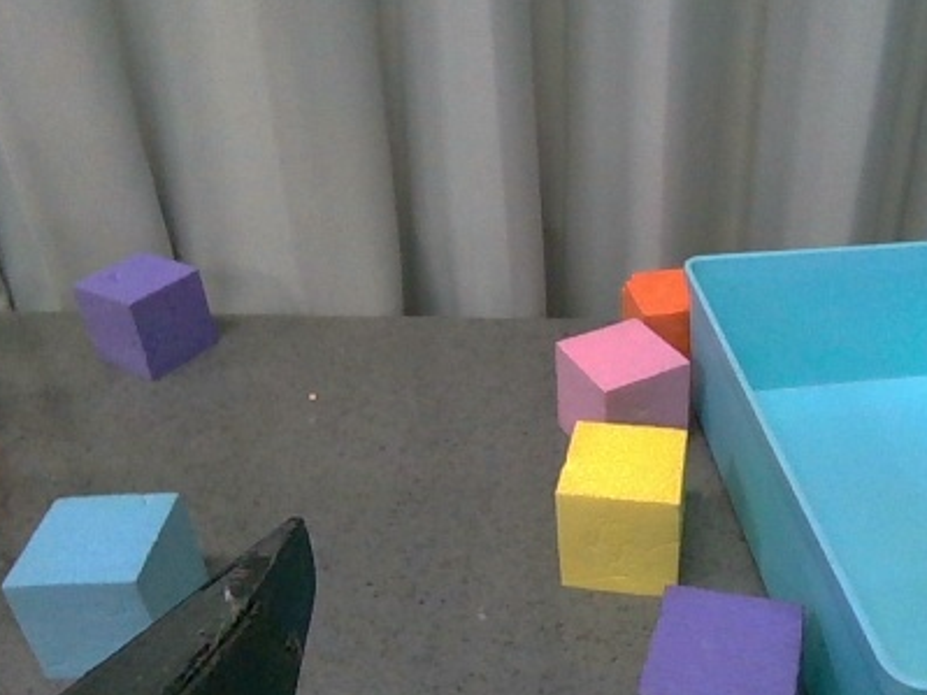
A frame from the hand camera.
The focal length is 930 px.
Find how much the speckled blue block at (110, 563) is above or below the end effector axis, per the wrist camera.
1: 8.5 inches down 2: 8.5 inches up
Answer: 1
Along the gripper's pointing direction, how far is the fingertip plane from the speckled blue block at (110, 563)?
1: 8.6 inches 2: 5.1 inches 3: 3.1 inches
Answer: 1
